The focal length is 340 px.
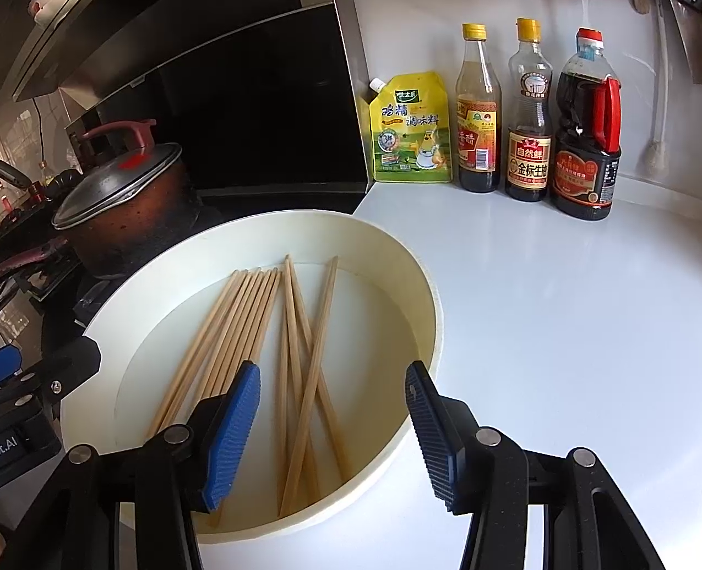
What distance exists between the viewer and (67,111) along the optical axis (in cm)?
61.2

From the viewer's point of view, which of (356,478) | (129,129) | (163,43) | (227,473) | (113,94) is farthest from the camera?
(113,94)

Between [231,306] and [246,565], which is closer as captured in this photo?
[246,565]

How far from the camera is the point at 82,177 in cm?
44.8

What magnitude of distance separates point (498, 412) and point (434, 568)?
119 millimetres

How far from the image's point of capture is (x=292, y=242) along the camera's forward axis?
0.33m

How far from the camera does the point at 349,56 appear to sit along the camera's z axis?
0.39 metres

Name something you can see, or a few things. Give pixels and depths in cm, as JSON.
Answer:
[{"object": "loose crossed chopsticks", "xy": [300, 368], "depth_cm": 24.1}, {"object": "white basin", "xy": [423, 283], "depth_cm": 21.8}]

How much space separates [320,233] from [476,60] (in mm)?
317

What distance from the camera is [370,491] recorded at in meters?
0.19

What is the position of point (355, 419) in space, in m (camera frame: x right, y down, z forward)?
(0.004, 0.087, 0.208)

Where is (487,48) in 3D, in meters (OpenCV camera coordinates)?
(0.200, -0.339, 0.369)

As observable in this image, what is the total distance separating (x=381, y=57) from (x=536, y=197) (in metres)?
0.31

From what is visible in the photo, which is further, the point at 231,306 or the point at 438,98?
the point at 438,98

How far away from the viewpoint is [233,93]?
47.1cm

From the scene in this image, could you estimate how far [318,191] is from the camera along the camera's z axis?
1.775ft

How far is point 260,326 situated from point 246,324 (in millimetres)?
14

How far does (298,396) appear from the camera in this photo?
22.2 cm
